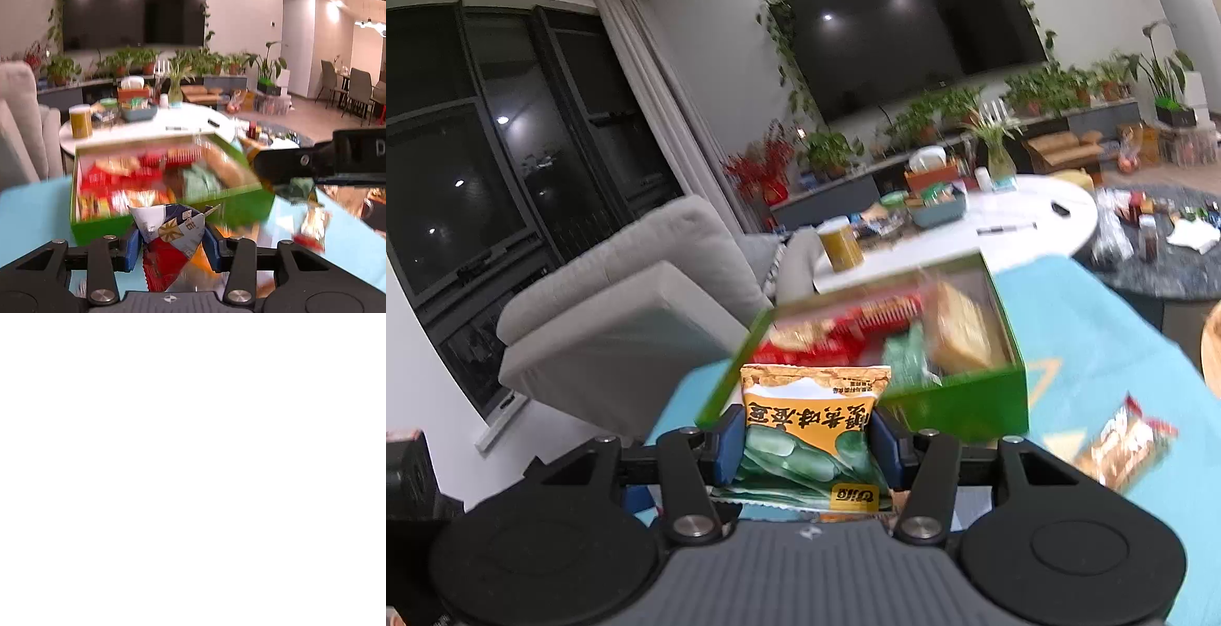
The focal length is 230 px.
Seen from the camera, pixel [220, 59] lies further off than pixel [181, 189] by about 228.9 cm.
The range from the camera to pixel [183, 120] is 103.4 cm.
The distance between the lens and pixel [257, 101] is 276.5 cm.
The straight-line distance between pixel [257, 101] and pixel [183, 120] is 199.6 cm.
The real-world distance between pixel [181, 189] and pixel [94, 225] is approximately 14.3 cm.
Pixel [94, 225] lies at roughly 22.4 cm from the camera.
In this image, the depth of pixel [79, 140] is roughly 80.3 cm.
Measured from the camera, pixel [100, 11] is 189.4 cm away.
